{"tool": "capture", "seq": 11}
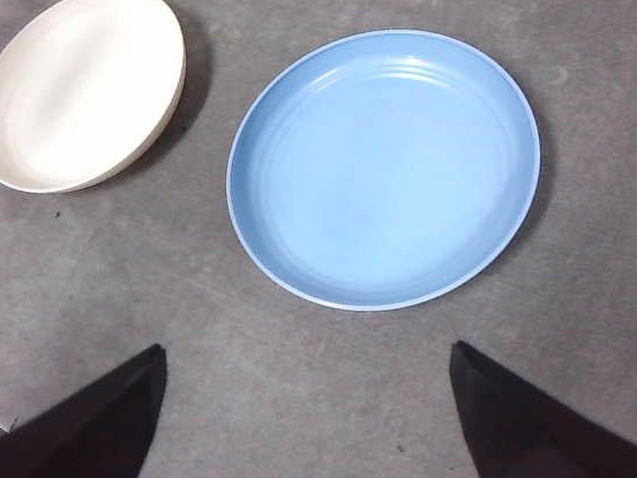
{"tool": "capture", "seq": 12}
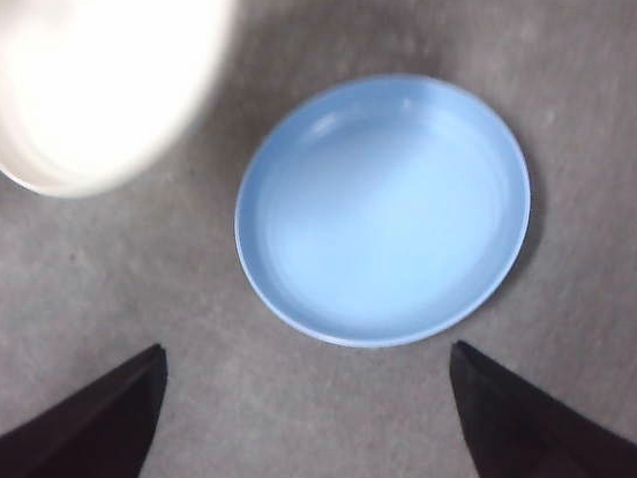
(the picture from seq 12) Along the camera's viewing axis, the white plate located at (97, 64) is 0.292 meters out.
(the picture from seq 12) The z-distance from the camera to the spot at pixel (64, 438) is 0.080 meters.
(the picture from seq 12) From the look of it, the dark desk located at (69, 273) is 0.428 meters from the camera.
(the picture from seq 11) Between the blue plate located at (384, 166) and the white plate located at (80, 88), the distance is 0.283 meters.
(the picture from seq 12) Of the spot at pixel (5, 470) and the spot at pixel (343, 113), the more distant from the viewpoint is the spot at pixel (343, 113).
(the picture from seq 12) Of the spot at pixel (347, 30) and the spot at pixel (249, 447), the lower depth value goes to the spot at pixel (249, 447).
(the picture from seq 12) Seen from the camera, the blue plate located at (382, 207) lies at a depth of 0.375 meters.
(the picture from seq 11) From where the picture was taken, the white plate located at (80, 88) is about 0.452 meters away.
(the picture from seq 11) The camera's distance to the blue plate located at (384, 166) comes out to 0.355 meters.
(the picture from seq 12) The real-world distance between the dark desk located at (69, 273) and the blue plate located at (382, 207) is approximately 0.262 meters.
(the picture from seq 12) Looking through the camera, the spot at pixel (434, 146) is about 0.382 meters away.
